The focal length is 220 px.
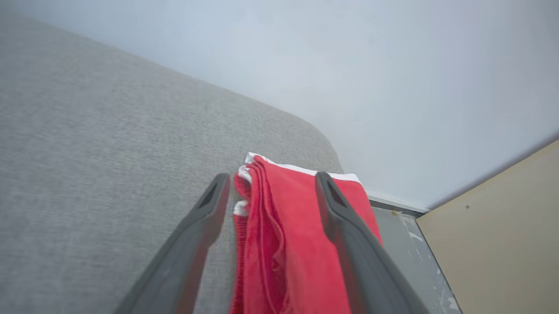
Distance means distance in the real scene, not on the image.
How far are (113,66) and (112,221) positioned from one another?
0.19 m

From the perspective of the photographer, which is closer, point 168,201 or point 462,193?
point 168,201

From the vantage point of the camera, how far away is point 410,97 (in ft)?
1.59

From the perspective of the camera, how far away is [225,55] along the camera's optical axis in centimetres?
38.5

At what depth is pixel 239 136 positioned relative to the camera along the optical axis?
0.826 ft

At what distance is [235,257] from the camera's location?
0.546 ft

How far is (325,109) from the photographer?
488mm

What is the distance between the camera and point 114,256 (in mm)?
123

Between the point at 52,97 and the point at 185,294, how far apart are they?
8.40 inches

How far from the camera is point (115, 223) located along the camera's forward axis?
0.13 metres

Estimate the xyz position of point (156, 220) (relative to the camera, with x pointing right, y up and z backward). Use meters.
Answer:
(-0.086, -0.033, -0.147)

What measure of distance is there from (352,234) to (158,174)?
0.16m

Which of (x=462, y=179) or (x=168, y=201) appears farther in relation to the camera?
(x=462, y=179)

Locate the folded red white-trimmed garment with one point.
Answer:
[297, 244]

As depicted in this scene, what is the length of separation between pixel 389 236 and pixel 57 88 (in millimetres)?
905

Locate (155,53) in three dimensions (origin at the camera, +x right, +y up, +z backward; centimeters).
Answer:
(-22.2, 21.5, -37.0)

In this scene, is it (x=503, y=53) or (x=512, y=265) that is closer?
(x=503, y=53)

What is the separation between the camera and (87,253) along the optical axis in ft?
0.39
